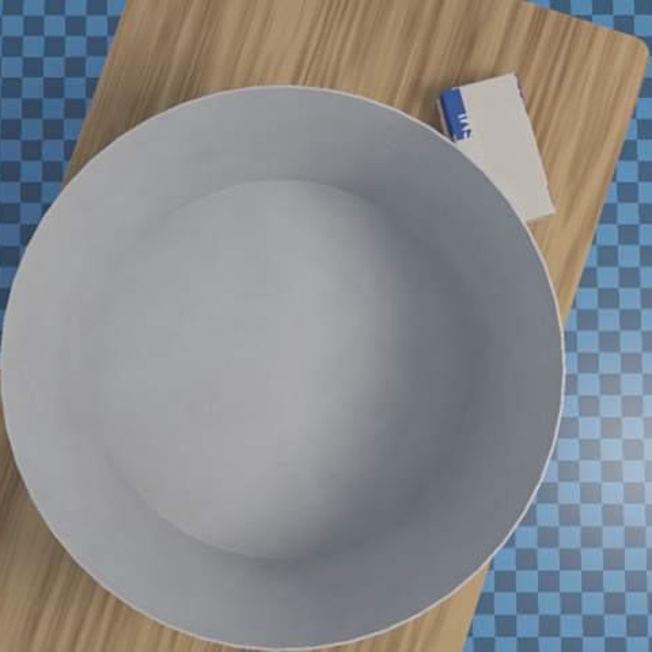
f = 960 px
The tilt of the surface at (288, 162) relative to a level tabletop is 81 degrees.
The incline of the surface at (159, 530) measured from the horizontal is 81 degrees.
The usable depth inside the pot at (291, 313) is 0.114 m.
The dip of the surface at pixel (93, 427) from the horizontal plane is 81 degrees.
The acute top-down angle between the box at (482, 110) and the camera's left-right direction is 75 degrees.
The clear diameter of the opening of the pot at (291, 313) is 0.249 m.
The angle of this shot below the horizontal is 86 degrees.
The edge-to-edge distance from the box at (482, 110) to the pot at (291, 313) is 0.021 m.
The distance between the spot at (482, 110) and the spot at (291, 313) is 0.154 m.
